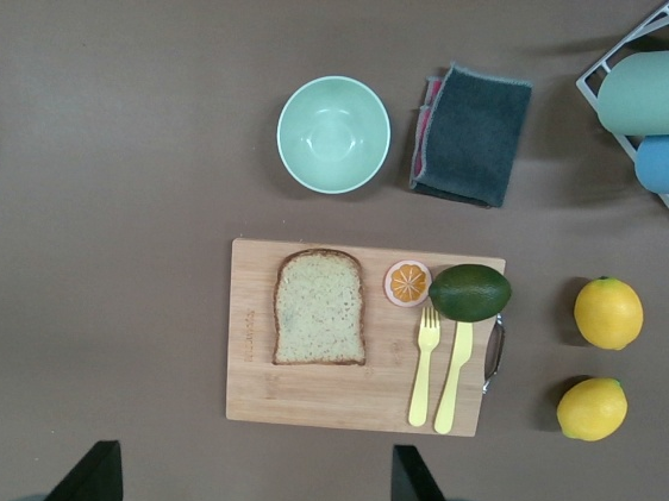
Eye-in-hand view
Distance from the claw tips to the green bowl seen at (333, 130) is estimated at 43 cm.
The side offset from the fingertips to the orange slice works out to 16 cm to the right.
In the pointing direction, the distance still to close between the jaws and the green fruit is 34 cm.
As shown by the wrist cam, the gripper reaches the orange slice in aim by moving up.
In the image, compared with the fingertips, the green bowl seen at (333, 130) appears higher.
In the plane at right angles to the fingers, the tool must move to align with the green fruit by 21 cm to the right and 2 cm up.
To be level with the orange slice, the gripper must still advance 39 cm.
